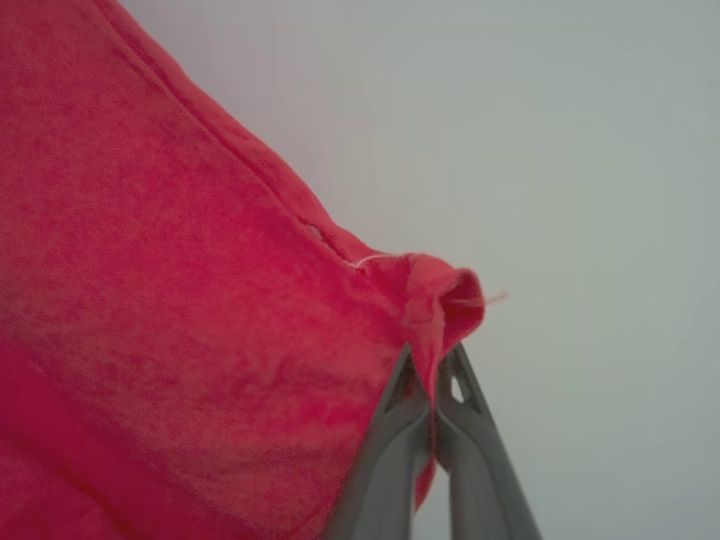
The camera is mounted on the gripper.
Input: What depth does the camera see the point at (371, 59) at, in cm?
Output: around 15.4cm
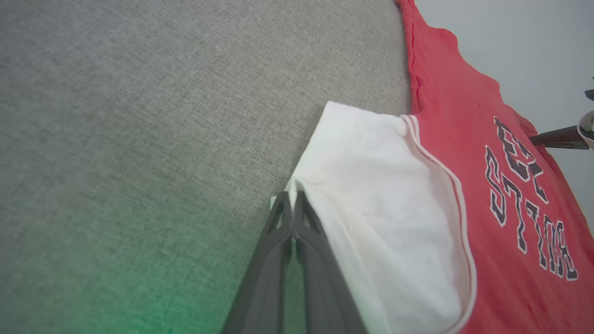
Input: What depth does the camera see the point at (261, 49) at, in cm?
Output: around 12.6cm
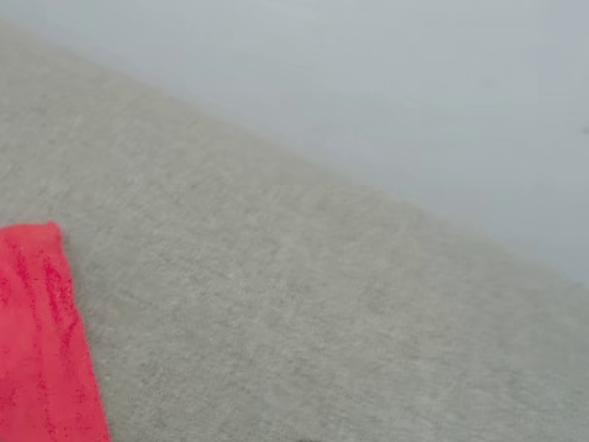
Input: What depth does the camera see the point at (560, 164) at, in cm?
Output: around 49.1cm
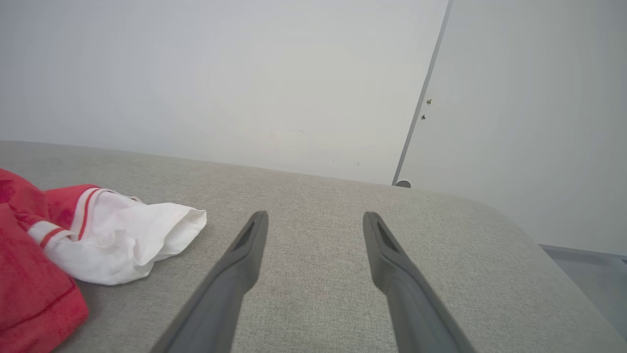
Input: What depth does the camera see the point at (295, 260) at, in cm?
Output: around 24.6cm
